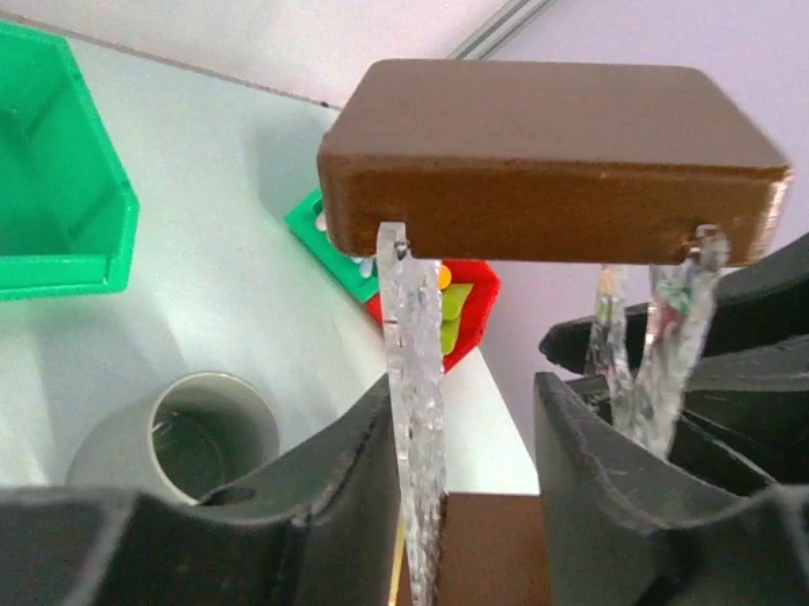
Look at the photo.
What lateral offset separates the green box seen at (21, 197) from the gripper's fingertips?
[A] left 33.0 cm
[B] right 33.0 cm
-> A
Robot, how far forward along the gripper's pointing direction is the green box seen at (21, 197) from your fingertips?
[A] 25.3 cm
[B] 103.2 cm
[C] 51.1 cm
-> A
